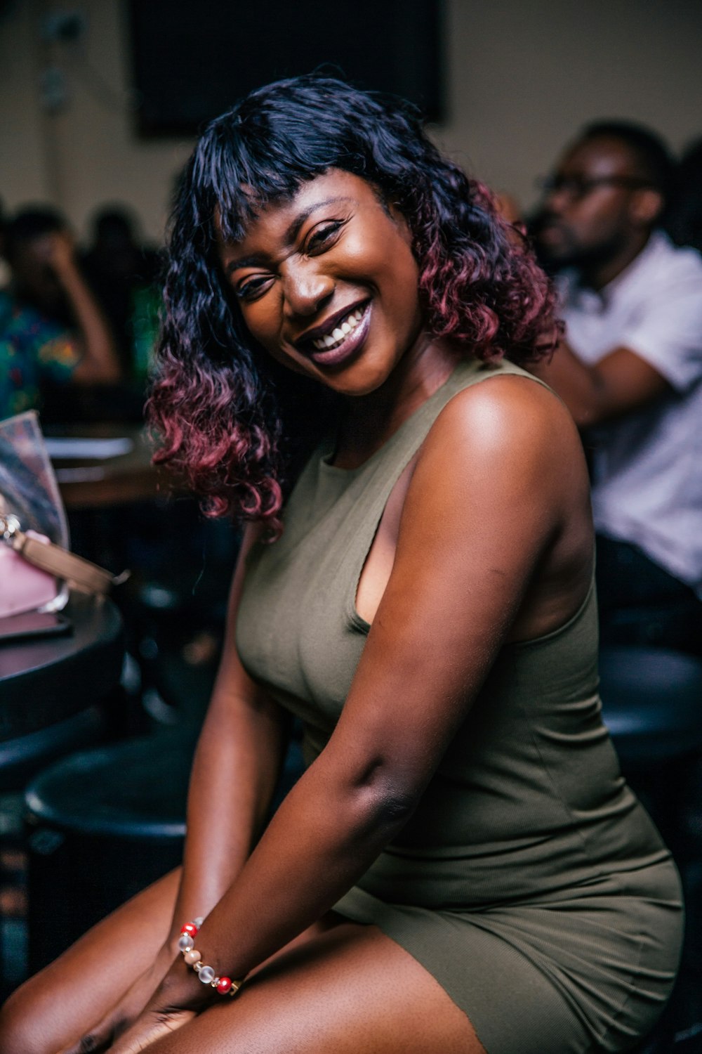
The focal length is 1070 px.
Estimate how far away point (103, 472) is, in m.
2.211
